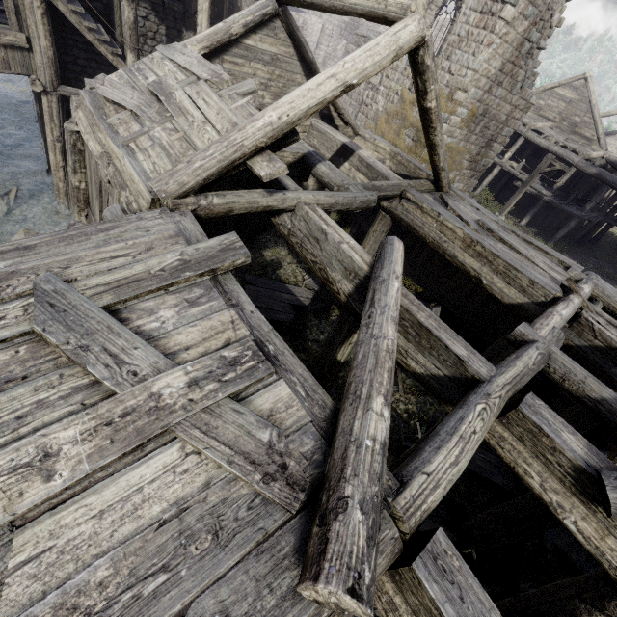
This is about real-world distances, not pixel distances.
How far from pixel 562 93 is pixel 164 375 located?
31614mm

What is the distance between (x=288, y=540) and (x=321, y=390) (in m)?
1.22

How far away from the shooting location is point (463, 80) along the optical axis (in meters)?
13.3

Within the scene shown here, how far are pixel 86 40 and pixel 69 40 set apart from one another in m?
0.49

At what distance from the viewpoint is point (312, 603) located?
1.99 m

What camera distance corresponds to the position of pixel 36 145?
14836 mm

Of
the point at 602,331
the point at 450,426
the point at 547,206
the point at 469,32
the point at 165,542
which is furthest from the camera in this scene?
the point at 547,206

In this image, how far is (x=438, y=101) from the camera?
656 cm

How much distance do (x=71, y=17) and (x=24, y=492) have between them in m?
12.8

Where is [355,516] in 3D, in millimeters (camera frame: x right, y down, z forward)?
(298, 1325, 1968)

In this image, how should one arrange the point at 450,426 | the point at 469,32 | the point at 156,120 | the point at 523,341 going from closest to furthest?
the point at 450,426
the point at 523,341
the point at 156,120
the point at 469,32

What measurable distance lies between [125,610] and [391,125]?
64.7 feet

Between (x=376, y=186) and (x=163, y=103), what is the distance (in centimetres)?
496

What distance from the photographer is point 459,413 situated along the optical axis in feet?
11.0

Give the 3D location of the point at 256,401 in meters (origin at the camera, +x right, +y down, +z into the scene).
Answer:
(-0.47, 0.84, 2.79)

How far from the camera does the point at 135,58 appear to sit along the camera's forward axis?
10.1 m

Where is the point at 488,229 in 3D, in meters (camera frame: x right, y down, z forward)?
(4.77, -2.08, 8.18)

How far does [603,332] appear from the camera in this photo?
6.01 m

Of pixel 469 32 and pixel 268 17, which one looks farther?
pixel 469 32

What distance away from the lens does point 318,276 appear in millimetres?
5727

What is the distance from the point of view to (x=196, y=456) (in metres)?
2.44

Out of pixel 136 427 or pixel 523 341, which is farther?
pixel 523 341

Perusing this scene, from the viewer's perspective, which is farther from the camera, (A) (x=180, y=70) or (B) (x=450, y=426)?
(A) (x=180, y=70)
